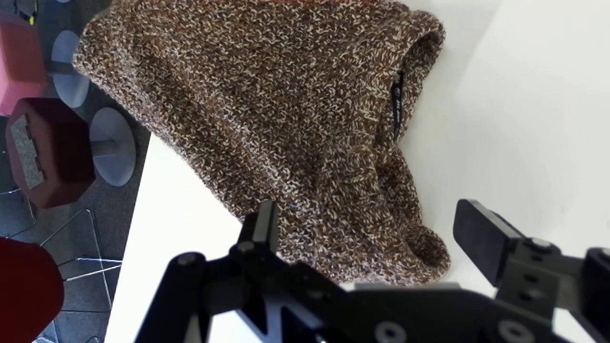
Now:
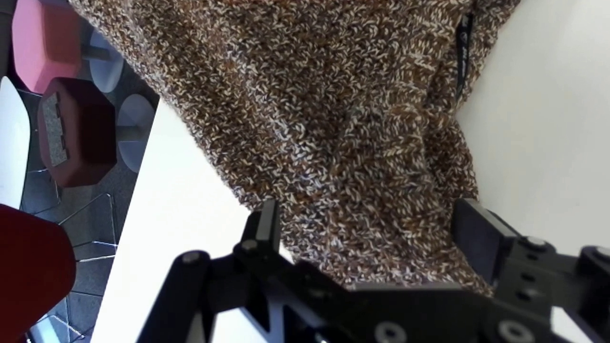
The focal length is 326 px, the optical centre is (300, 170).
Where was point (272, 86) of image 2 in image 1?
[262, 141]
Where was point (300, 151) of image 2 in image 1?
[288, 188]
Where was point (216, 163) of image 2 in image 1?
[223, 199]
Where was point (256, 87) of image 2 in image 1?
[250, 142]
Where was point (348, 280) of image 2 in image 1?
[330, 276]
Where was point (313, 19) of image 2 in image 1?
[286, 85]
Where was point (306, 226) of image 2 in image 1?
[297, 240]
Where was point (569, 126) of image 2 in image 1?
[475, 150]
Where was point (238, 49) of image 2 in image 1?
[232, 114]
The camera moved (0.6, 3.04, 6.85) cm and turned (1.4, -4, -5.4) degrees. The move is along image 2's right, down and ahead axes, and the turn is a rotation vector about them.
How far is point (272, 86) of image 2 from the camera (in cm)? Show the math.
In image 1: (262, 141)
Lens distortion: small
With the camera's turn undone = (262, 141) rotated by (-1.4, 4, 5.4) degrees = (287, 147)
Disparity in y = 147 - 86 = 61 px
Pixels from centre = 147 - 170 = -23 px
Depth = (focal length × move down - pixels from centre × move ahead) / disparity = (326 × 3.04 - (-23) × 6.85) / 61 = (991.04 - (-157.55)) / 61 = 1148.59 / 61 = 18.8 cm
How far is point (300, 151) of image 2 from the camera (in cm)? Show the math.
In image 1: (288, 188)
Lens distortion: small
With the camera's turn undone = (288, 188) rotated by (-1.4, 4, 5.4) degrees = (309, 196)
Disparity in y = 196 - 151 = 45 px
Pixels from centre = 196 - 170 = 26 px
Depth = (focal length × move down - pixels from centre × move ahead) / disparity = (326 × 3.04 - 26 × 6.85) / 45 = (991.04 - 178.1) / 45 = 812.94 / 45 = 18.1 cm
